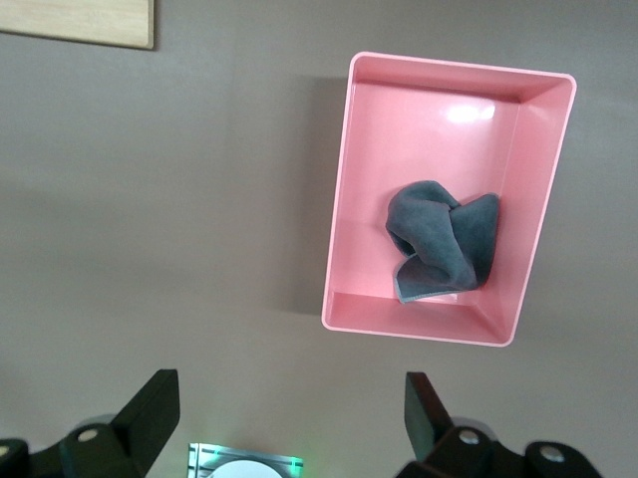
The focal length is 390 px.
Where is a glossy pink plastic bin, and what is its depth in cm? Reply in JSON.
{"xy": [475, 128], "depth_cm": 51.5}
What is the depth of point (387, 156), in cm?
52.8
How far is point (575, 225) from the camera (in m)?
0.546
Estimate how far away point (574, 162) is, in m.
0.524
